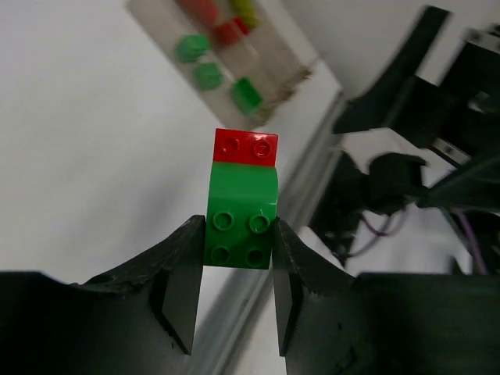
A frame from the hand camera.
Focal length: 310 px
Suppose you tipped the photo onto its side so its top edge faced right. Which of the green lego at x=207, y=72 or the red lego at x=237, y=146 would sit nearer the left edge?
The red lego.
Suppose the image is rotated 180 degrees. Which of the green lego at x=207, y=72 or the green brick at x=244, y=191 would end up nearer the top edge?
The green brick.
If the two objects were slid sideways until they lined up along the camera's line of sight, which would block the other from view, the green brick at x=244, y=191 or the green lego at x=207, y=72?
The green brick.
